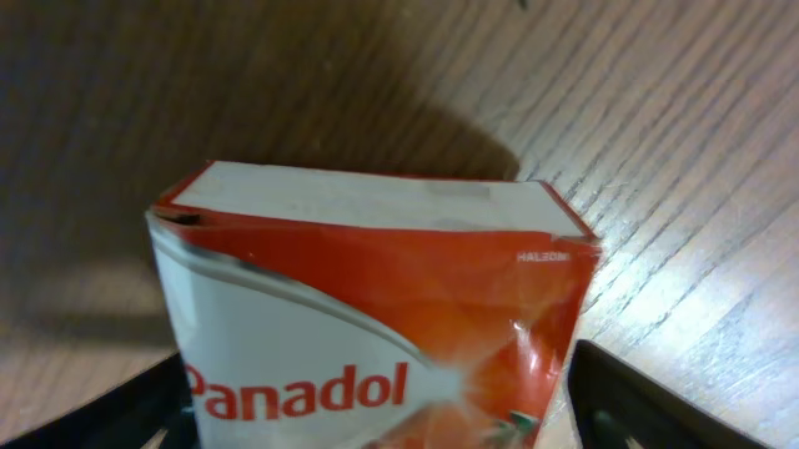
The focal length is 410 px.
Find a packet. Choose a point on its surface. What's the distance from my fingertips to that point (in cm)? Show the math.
Where the fingertips would meet: at (395, 371), depth ≈ 9.5 cm
Packet: at (372, 292), depth ≈ 5.9 cm
Forward = object depth - fingertip depth = 5.9 - 9.5 = -3.6 cm
Right of the fingertips ≈ -0.3 cm
Down from the fingertips ≈ -2.5 cm
Distance = √(forward² + right² + down²) = √((-3.6)² + (-0.3)² + (-2.5)²) = 4.4 cm
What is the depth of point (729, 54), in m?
0.086
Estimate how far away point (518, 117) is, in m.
0.086
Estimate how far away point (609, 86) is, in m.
0.086
